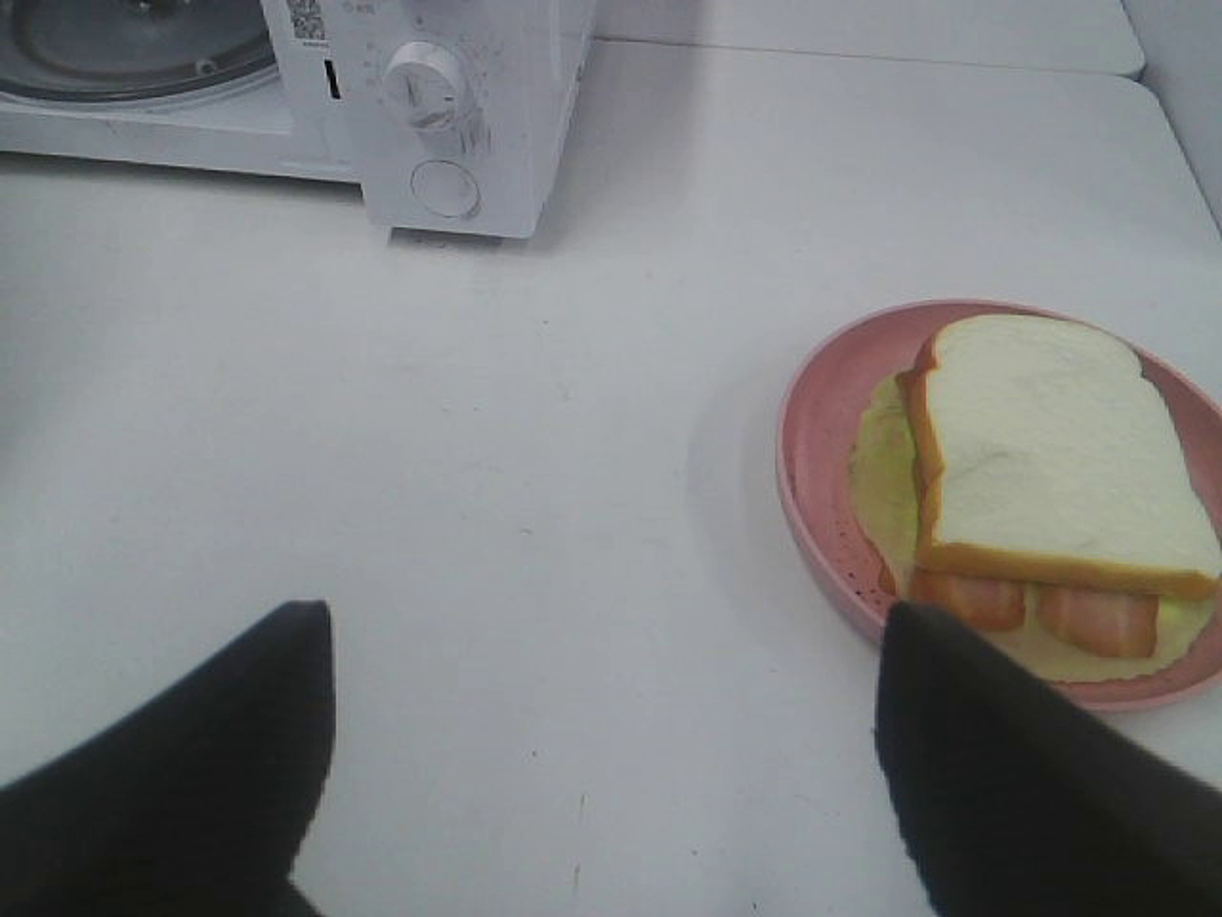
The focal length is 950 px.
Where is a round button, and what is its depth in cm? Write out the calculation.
Location: (443, 186)
Opposite edges: (411, 189), (478, 189)
Apparent size = 478 - 411 = 67 px
Real size ≈ 3.6 cm
Depth = focal length · real size / apparent size = 950 · 3.6 / 67 = 51.0 cm
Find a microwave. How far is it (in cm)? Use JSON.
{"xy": [434, 104], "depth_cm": 44.5}
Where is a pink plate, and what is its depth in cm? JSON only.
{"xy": [829, 392], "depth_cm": 45.3}
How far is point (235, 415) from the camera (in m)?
0.462
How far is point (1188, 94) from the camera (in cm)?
62.6
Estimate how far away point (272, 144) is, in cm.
49.9
